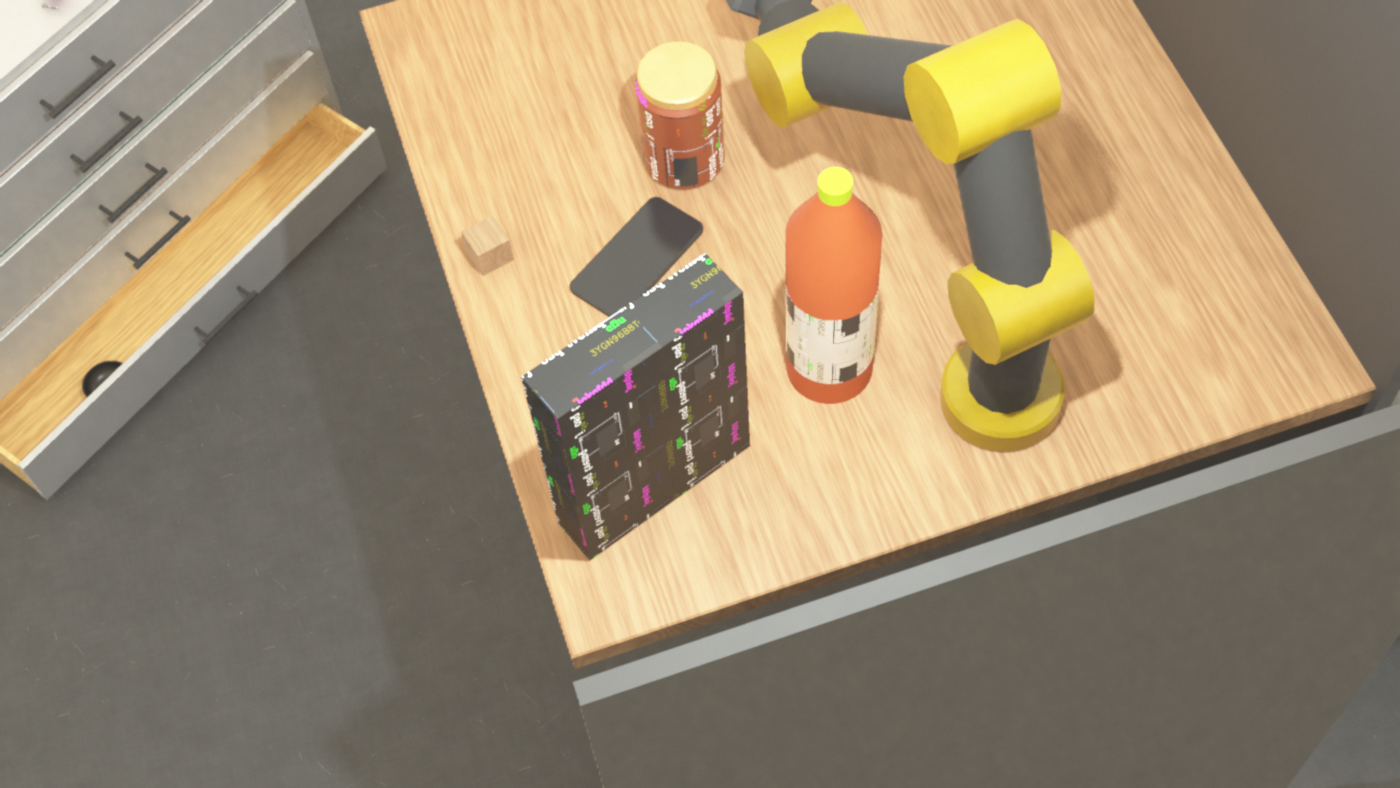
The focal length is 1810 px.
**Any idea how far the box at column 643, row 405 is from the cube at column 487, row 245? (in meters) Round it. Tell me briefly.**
Close to 0.4 m.

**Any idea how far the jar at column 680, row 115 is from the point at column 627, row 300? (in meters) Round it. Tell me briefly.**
Close to 0.2 m.

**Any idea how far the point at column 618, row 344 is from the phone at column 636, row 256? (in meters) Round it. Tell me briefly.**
Close to 0.4 m.

